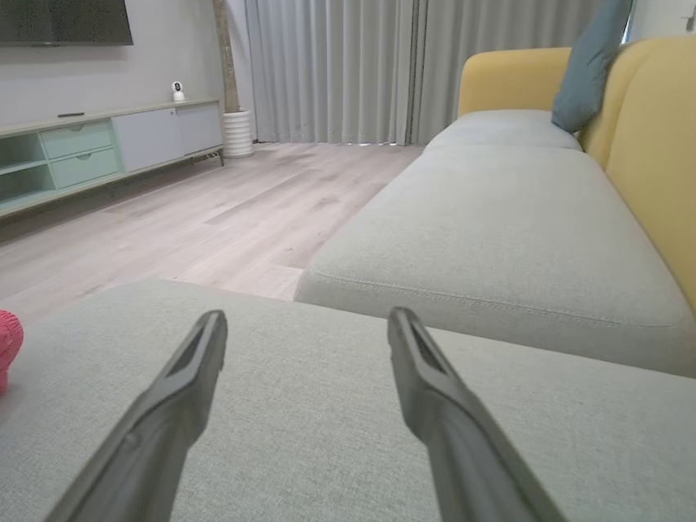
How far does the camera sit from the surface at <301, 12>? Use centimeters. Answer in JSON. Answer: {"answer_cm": 365.0}
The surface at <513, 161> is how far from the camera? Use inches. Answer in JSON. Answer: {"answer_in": 48.5}
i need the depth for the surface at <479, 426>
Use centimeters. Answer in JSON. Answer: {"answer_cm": 7.3}
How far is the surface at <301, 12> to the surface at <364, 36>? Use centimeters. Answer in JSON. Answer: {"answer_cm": 63.5}
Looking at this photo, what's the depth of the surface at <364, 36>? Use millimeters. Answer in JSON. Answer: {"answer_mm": 3557}
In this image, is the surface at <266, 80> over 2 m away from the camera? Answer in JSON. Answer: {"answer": true}
